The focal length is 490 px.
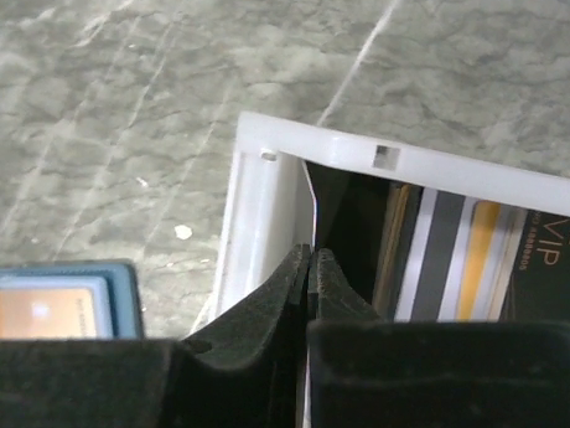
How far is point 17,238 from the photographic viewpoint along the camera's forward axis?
252 millimetres

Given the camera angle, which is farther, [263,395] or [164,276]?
[164,276]

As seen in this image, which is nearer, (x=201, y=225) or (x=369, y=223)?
(x=369, y=223)

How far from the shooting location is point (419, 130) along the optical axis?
210 mm

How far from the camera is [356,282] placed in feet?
0.71

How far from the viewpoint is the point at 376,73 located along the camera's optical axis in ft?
0.68

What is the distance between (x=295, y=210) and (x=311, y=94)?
5.3 centimetres

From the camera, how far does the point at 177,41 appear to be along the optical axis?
22.0cm

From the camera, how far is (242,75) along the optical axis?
21.8 cm

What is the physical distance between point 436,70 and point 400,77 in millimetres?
16

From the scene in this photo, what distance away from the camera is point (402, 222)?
20.6 cm

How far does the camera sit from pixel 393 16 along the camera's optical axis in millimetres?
202

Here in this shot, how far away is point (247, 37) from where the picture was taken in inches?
8.44

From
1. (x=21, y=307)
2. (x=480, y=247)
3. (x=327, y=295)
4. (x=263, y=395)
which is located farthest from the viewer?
(x=21, y=307)

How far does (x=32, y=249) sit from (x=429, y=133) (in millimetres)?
199

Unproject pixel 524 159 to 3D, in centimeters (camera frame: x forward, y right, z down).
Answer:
(20.4, 10.5, -2.4)

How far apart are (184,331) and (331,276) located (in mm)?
152

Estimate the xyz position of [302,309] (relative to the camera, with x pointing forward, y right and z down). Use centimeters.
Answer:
(10.0, 0.4, 1.9)

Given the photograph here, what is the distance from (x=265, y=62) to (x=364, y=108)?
0.159 ft

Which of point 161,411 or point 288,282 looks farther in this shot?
point 288,282

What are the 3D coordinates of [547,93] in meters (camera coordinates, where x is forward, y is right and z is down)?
(0.198, 0.113, -0.052)

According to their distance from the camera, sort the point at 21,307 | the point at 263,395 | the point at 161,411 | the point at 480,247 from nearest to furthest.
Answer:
the point at 161,411 → the point at 263,395 → the point at 480,247 → the point at 21,307
